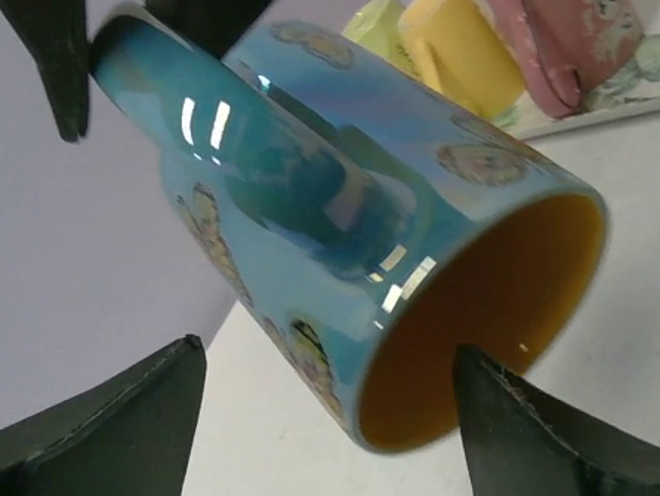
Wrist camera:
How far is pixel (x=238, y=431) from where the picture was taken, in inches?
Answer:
19.5 inches.
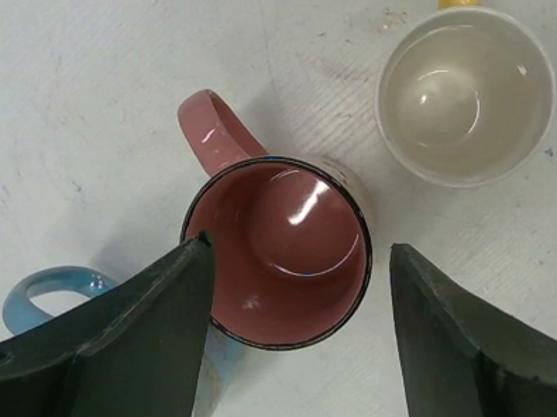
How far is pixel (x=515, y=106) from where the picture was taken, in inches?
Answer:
10.4 inches.
